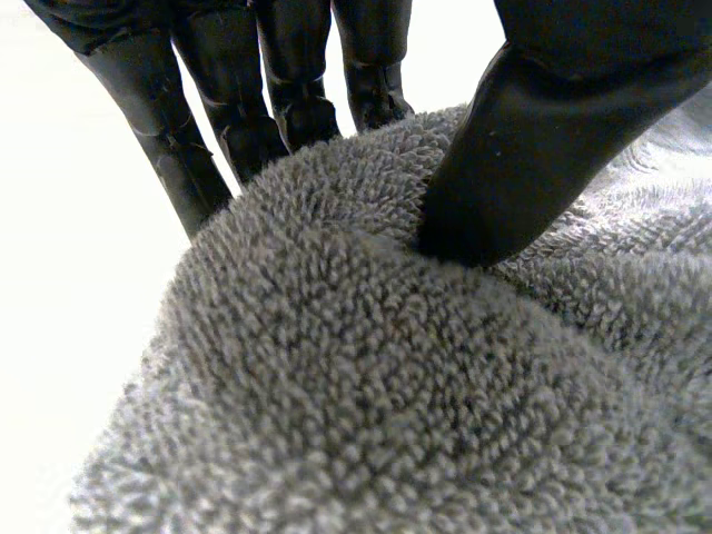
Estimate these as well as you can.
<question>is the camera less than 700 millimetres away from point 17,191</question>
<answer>Yes.</answer>
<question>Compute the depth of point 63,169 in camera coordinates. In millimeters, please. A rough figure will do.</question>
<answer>475</answer>
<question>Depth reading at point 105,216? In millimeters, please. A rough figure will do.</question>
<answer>482</answer>
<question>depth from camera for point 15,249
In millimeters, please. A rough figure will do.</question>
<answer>446</answer>
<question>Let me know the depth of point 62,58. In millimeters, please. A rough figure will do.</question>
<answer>469</answer>
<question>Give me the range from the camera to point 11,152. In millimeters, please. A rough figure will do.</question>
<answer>454</answer>
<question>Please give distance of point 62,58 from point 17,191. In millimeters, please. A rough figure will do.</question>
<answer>153</answer>
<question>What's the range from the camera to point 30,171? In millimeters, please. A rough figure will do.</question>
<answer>462</answer>
